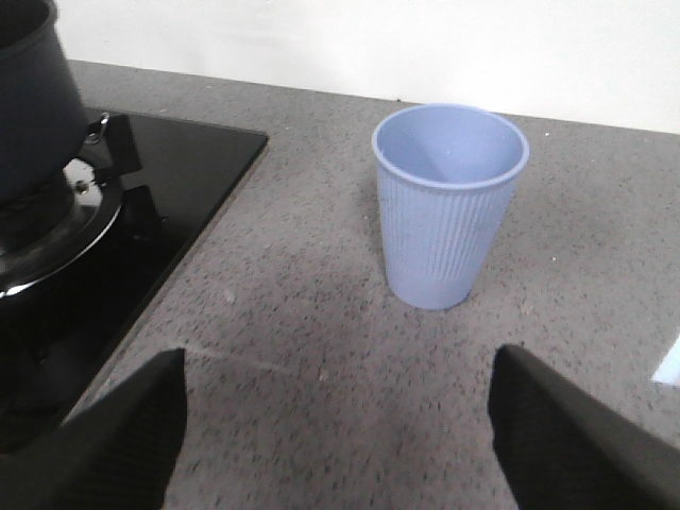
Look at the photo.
> Relative to the gripper, how far over to the left or right is the light blue ribbed cup at (452, 159)?
Lining my fingers up with the light blue ribbed cup at (452, 159) takes a sideways move of 0.067 m right.
> Is the pot at (44, 121) located on the left relative to the gripper in this image?
Yep
> Along the gripper's forward direction, how far do the fingertips have left to the pot at (44, 121)?
For the fingertips to be even with the pot at (44, 121), the arm must advance 0.220 m.
